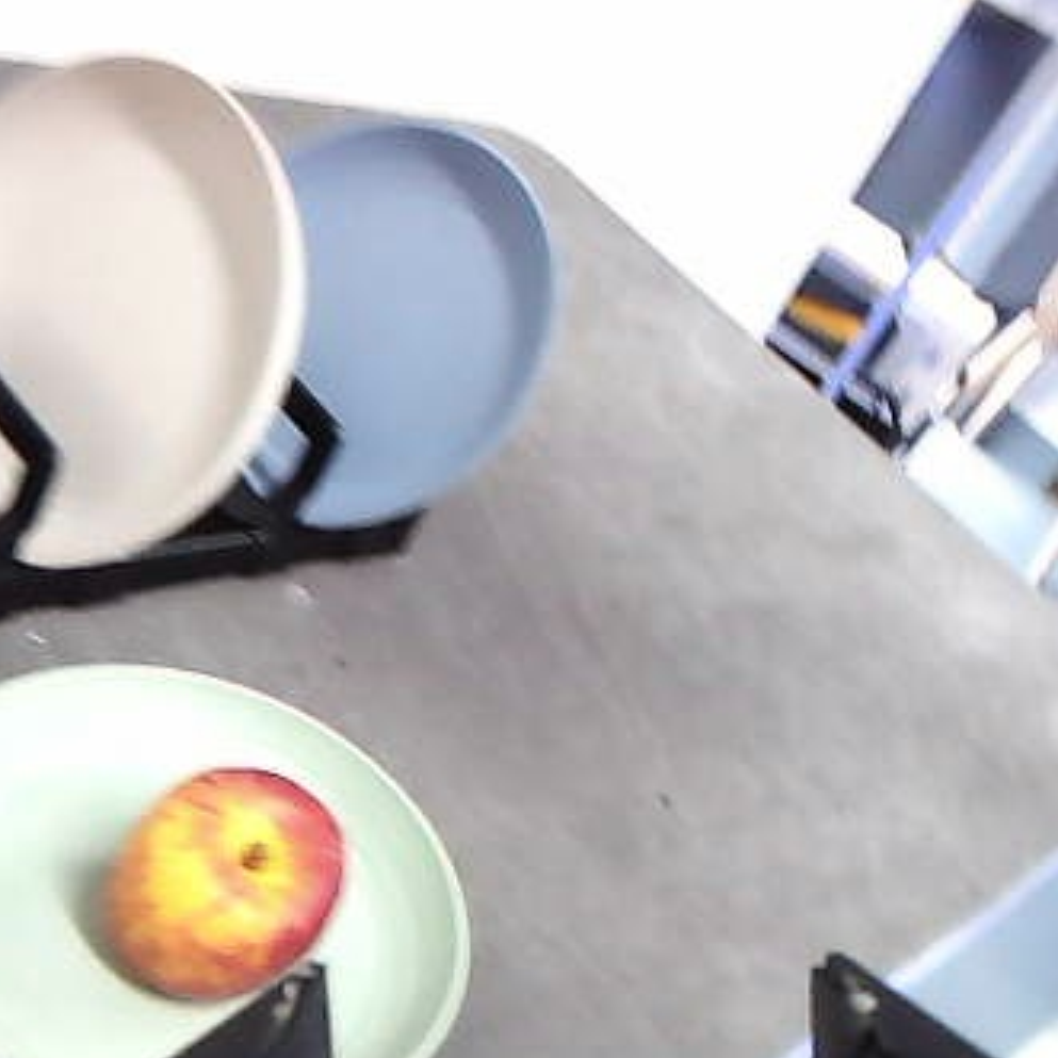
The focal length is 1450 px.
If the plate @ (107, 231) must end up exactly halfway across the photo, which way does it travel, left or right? right
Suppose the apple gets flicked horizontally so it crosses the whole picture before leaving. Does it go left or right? right
